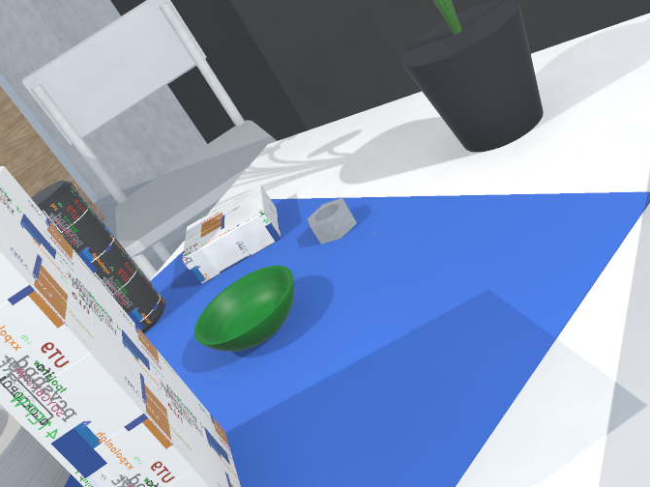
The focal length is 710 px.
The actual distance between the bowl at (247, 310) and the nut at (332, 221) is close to 9.2 centimeters.
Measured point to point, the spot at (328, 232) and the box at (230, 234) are 9.6 centimeters apart.
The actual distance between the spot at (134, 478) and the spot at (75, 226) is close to 28.8 centimeters.
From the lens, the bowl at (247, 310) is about 51.0 centimeters away.
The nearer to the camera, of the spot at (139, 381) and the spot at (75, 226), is the spot at (139, 381).
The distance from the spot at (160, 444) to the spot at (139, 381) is 3.2 centimeters.
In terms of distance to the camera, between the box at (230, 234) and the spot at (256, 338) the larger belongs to the box at (230, 234).
